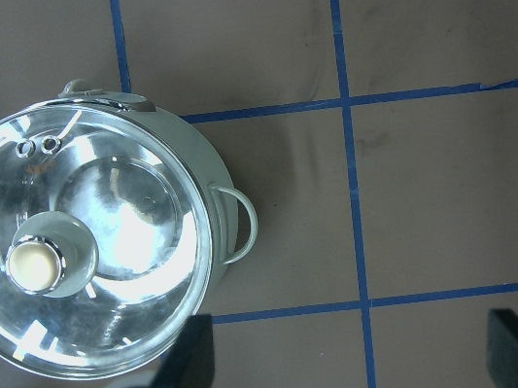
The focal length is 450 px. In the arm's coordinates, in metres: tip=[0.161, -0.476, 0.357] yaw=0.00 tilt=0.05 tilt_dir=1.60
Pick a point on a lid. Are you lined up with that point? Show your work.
Lid: pixel (107, 239)
Where the gripper would land: (325, 191)
Error right in the image: about -0.209 m
Error up in the image: about -0.031 m
Image right, in the arm's axes = (cos(yaw), sin(yaw)) = (cos(0.00), sin(0.00)) = (1.000, 0.000)
Image up, in the arm's axes = (-sin(yaw), cos(yaw)) = (0.000, 1.000)
Move = error right * image right + error up * image up = -0.209 * (1.000, 0.000) + (-0.031) * (0.000, 1.000) = (-0.209, -0.031) m
Target = tip + move = (0.161, -0.476) + (-0.209, -0.031) = (-0.048, -0.507) m
Distance to move = sqrt((-0.209)^2 + (-0.031)^2) = 0.211 m
Lined up (within 0.02 m)? 0.211 >= 0.02, so no
